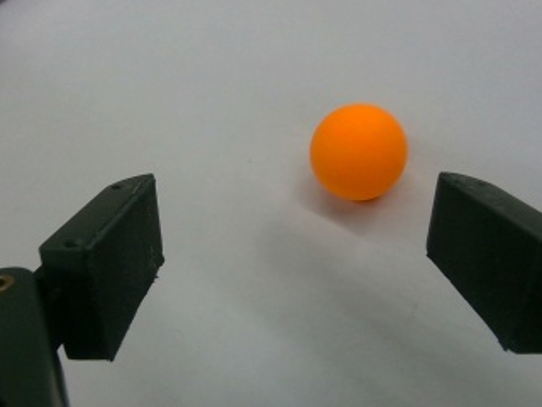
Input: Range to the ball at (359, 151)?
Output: Looks like 0.145 metres.
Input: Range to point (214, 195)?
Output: Looks like 0.179 metres.
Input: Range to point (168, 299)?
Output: Looks like 0.152 metres.
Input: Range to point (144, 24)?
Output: Looks like 0.273 metres.
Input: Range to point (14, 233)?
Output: Looks like 0.187 metres.
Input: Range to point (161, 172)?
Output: Looks like 0.192 metres.
